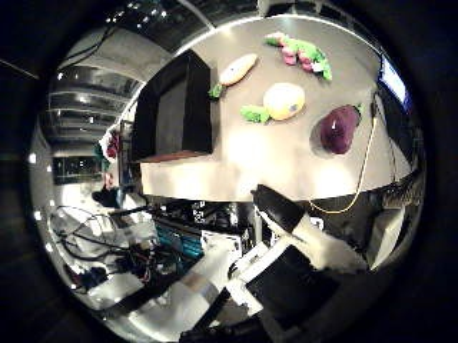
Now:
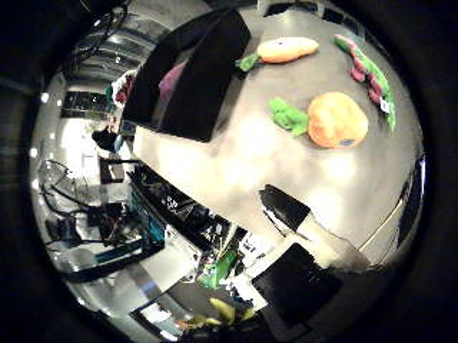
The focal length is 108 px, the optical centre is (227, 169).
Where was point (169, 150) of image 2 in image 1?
[181, 174]
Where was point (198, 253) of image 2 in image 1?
[237, 240]
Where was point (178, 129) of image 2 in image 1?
[191, 147]
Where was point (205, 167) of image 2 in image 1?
[216, 171]
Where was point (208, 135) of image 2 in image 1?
[209, 147]
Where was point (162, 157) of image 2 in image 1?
[176, 182]
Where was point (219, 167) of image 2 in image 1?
[226, 166]
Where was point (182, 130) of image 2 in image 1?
[194, 148]
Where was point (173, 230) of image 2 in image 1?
[209, 232]
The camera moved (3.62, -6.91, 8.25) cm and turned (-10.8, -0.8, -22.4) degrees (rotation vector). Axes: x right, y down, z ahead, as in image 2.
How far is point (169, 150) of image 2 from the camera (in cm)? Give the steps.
Same point in image 1: (181, 174)
Lens distortion: too large to triangulate
Depth ~ 34.7 cm
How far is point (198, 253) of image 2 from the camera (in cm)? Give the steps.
Same point in image 1: (237, 240)
Lens distortion: too large to triangulate
Depth ~ 21.7 cm
